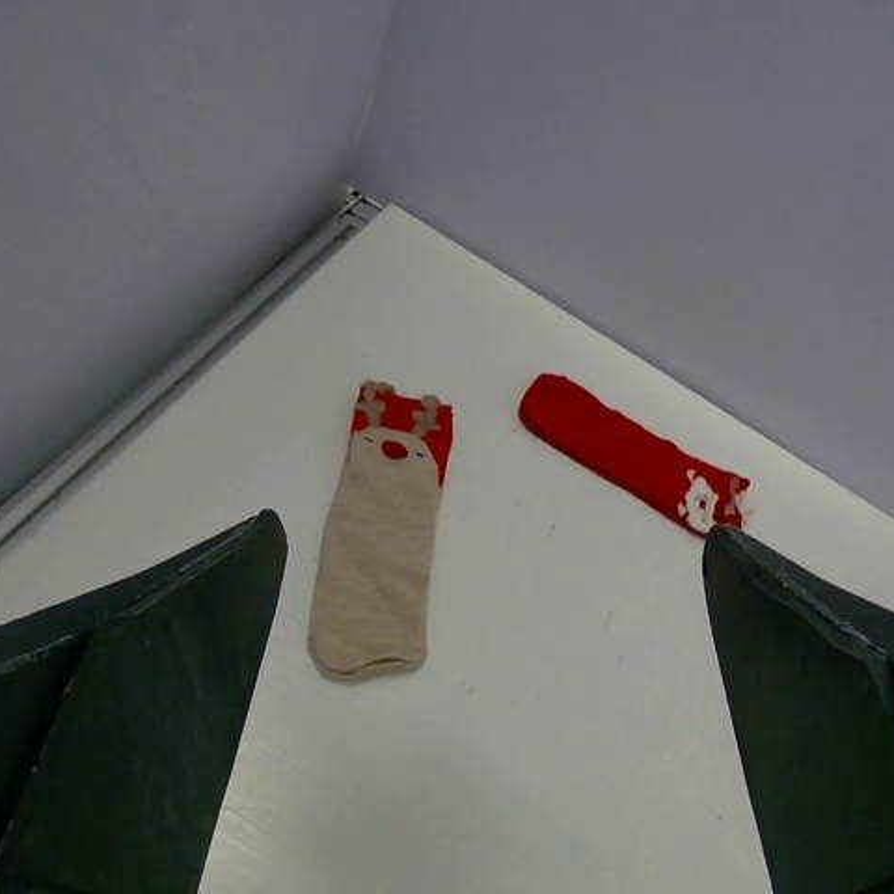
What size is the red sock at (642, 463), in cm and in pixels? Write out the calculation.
Real size ≈ 23.6 cm
Edges: (524, 397), (742, 518)
Apparent size = √((742 − 524)² + (518 − 397)²) = 249 px
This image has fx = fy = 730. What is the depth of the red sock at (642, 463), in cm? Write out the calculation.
Distance = focal length × real size ÷ apparent size = 730 × 23.6 ÷ 249 = 69.2 cm
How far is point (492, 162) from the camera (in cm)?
70.6
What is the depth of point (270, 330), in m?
0.611
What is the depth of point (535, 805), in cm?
48.0
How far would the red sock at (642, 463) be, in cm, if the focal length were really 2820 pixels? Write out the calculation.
Distance = focal length × real size ÷ apparent size = 2820 × 23.6 ÷ 249 = 267.3 cm
